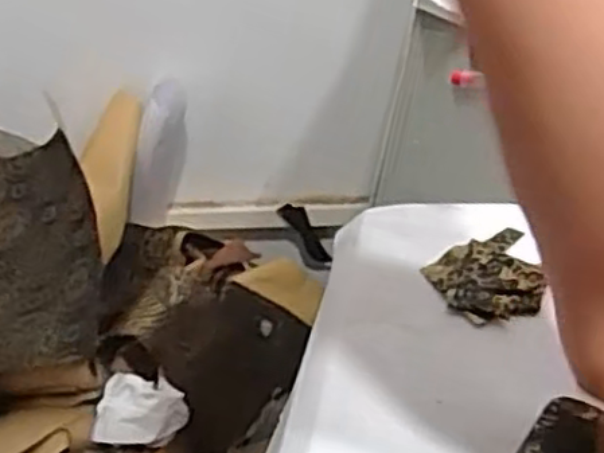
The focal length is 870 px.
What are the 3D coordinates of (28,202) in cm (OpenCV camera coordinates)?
(-25.5, -2.1, 92.3)

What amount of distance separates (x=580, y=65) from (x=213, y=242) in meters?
0.805

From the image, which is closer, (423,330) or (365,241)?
(423,330)

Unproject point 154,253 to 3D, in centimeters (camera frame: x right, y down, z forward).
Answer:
(-14.1, 2.8, 91.8)

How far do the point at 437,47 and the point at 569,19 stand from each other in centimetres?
37.5

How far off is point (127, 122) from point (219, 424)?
30.8 centimetres

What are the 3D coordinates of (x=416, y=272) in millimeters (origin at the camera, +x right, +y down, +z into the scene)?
(46, 18, 347)

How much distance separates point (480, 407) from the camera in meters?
0.289

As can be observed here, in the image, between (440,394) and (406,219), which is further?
(406,219)

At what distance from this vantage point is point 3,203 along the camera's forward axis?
3.133 ft

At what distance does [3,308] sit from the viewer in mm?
860

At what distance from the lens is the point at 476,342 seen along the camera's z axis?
0.316 metres

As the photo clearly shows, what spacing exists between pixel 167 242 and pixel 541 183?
0.769 metres

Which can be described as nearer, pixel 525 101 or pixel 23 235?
pixel 525 101

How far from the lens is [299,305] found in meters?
0.946

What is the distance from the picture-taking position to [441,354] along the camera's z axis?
313 millimetres

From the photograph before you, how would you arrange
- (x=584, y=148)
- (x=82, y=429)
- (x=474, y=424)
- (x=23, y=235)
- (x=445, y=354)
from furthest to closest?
(x=23, y=235)
(x=82, y=429)
(x=445, y=354)
(x=474, y=424)
(x=584, y=148)

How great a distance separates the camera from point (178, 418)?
31.92 inches

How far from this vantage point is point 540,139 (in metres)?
0.168

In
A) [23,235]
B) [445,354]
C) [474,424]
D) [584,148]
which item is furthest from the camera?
[23,235]

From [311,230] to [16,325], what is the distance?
30.1 centimetres

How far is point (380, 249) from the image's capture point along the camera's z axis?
0.362m

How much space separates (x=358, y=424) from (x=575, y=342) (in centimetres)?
11.2
